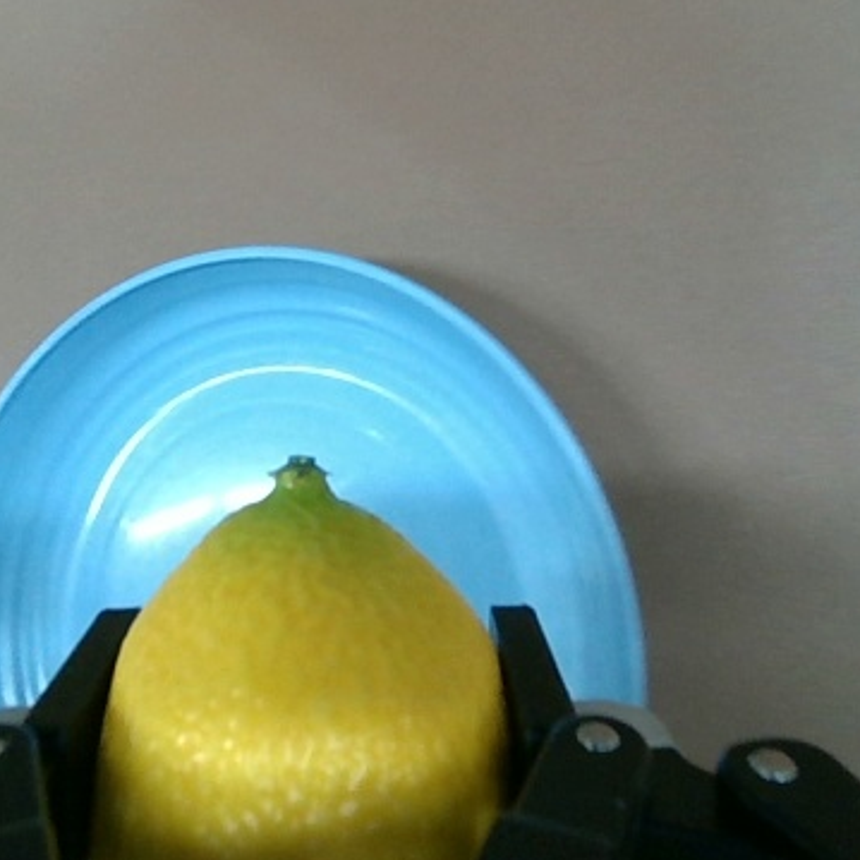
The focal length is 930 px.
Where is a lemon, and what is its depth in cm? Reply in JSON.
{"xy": [307, 719], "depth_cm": 11.4}
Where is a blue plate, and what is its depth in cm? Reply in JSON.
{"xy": [221, 362], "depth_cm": 25.6}
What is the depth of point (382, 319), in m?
0.233
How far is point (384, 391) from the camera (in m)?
0.238
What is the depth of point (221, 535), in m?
0.146
